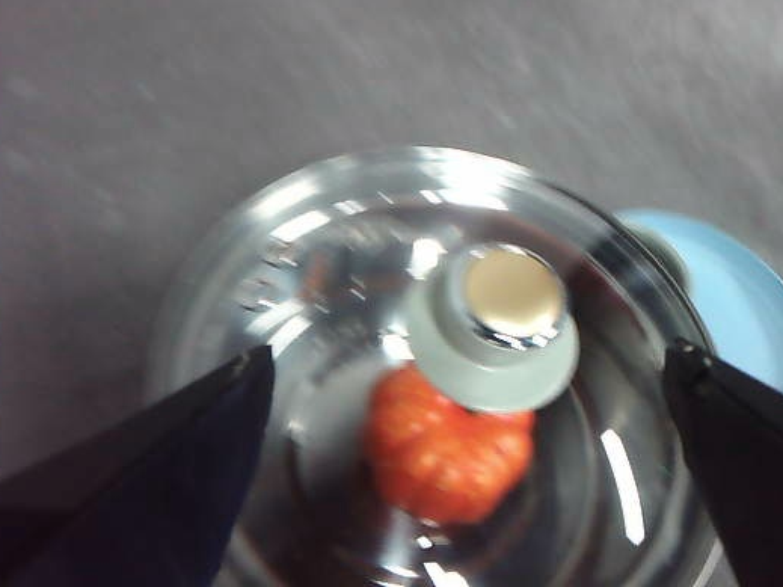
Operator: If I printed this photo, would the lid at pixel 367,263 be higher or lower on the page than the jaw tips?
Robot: In the photo, the lid at pixel 367,263 appears higher than the jaw tips.
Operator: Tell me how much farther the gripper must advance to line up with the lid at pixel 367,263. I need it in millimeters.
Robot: 217 mm from the fingertips.
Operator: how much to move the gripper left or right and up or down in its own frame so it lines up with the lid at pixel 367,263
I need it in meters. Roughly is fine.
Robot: The gripper should go 0.06 m left and 0.07 m down.
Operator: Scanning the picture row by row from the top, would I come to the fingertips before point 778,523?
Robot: Yes.
